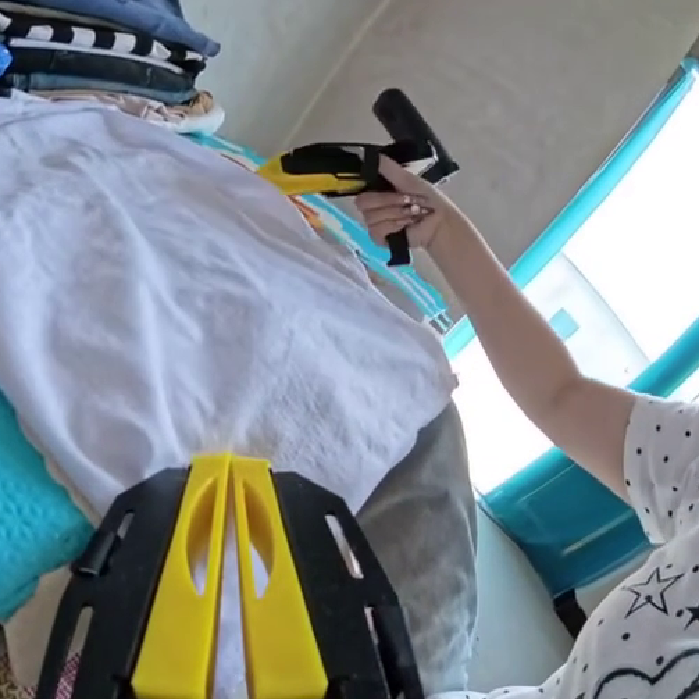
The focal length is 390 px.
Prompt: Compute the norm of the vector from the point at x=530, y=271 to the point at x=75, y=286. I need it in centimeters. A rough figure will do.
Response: 183 cm

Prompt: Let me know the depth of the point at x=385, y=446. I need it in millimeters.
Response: 272 mm

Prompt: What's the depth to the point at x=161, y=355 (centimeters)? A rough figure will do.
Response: 19 cm

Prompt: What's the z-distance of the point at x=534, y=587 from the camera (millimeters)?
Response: 1888 mm

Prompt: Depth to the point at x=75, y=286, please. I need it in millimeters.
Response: 179 mm

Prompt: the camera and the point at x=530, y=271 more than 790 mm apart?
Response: Yes

